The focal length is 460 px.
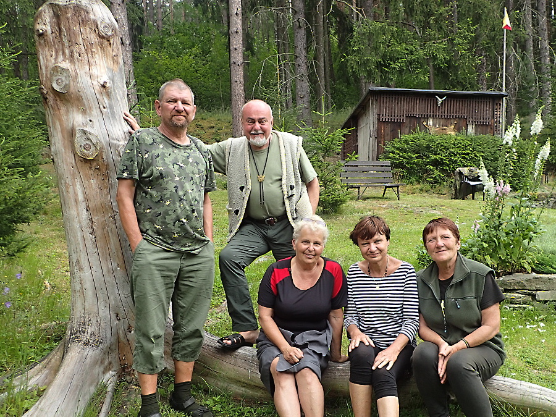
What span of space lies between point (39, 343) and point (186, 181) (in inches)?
77.8

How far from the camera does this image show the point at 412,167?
16.8 meters

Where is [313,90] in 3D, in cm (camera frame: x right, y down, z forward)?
(214, -711, 2777)

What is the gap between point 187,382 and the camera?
3.09 metres

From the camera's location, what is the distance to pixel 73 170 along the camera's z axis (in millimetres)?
3031

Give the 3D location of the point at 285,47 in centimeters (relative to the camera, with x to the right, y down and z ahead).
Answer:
(40, -901, 2575)

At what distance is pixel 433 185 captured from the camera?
15938mm

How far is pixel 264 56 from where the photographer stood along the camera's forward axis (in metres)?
31.7

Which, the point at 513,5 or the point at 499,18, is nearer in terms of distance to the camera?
the point at 499,18

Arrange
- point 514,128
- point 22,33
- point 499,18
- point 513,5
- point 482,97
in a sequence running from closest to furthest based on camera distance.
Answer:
point 514,128 < point 22,33 < point 482,97 < point 499,18 < point 513,5

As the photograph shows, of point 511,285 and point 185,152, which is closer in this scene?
point 185,152

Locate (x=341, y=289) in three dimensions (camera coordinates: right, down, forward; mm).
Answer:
(429, 548, 3121)

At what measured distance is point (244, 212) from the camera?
12.2ft

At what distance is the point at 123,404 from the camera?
3.10 meters

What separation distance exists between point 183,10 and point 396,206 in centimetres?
4032

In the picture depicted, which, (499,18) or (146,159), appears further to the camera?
(499,18)

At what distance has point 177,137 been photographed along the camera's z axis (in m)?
2.97

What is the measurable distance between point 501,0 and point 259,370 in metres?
26.0

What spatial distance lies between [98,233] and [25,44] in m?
14.9

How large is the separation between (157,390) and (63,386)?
25.5 inches

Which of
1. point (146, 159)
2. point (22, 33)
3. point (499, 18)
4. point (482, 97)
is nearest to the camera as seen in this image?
point (146, 159)

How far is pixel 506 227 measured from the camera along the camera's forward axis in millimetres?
5094

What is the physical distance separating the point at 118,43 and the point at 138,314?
1.86 metres
